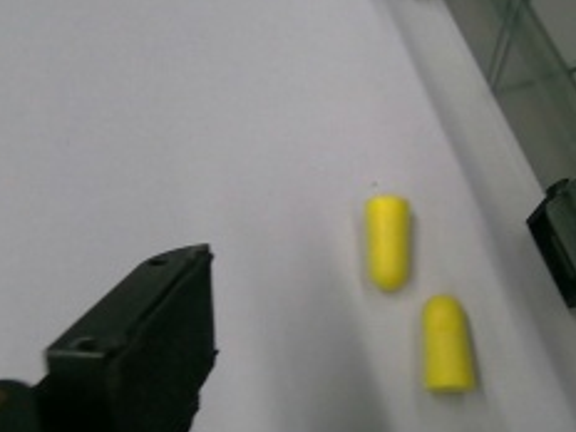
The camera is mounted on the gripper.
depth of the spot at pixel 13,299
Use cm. Approximately 16.1 centimeters.
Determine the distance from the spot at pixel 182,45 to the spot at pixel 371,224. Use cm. Approximately 9.4 centimeters.
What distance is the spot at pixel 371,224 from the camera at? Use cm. Approximately 14.4 centimeters.
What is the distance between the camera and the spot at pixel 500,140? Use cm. Approximately 15.8 centimeters.
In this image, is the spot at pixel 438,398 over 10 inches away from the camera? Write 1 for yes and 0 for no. 0
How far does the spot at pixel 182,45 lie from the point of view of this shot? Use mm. Approximately 189 millimeters.
